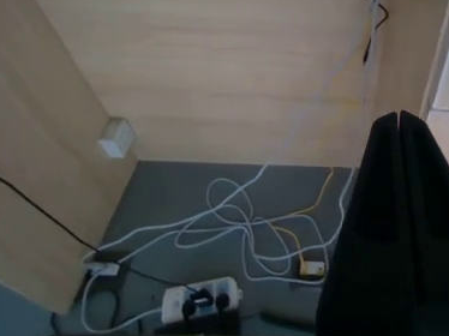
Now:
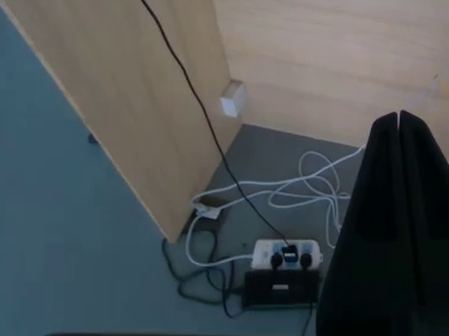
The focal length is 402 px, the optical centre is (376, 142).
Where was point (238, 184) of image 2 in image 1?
[135, 232]
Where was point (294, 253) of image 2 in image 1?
[206, 297]
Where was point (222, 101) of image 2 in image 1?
[102, 143]
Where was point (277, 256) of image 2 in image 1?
[189, 303]
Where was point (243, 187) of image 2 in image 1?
[142, 234]
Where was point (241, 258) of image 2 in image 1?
[149, 314]
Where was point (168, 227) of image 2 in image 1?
[52, 300]
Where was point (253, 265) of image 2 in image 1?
[164, 319]
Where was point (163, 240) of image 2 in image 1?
[52, 315]
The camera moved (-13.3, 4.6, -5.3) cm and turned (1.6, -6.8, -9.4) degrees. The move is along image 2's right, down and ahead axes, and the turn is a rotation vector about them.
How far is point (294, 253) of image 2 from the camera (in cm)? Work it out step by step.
In image 1: (206, 297)
Lens distortion: small
Corrected for the turn = (206, 297) rotated by (-1.6, 6.8, 9.4) degrees = (236, 278)
Shift in x = 236 − 294 = -58 px
Pixels from centre = 236 − 376 = -140 px
Depth = (focal length × move right − pixels from centre × move ahead) ÷ shift = (402 × (-13.3) − (-140) × (-5.3)) ÷ (-58) = (-5346.6 − 742) ÷ (-58) = -6088.6 ÷ (-58) = 105.0 cm
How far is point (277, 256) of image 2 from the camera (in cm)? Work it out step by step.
In image 1: (189, 303)
Lens distortion: small
Corrected for the turn = (189, 303) rotated by (-1.6, 6.8, 9.4) degrees = (219, 280)
Shift in x = 219 − 277 = -58 px
Pixels from centre = 219 − 376 = -157 px
Depth = (focal length × move right − pixels from centre × move ahead) ÷ shift = (402 × (-13.3) − (-157) × (-5.3)) ÷ (-58) = (-5346.6 − 832.1) ÷ (-58) = -6178.7 ÷ (-58) = 106.5 cm
